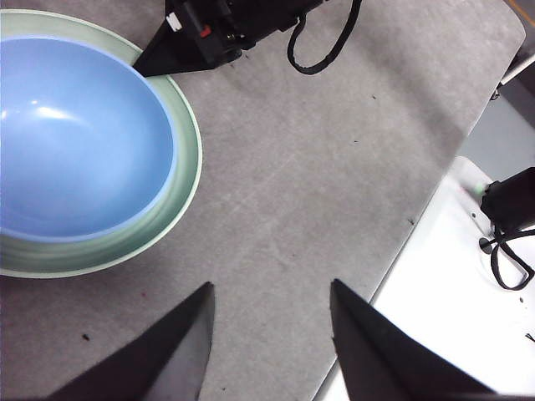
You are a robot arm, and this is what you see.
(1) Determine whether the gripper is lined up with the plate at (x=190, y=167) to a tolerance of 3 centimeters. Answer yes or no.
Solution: No
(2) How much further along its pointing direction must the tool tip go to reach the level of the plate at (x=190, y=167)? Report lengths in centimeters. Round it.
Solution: 18 centimeters
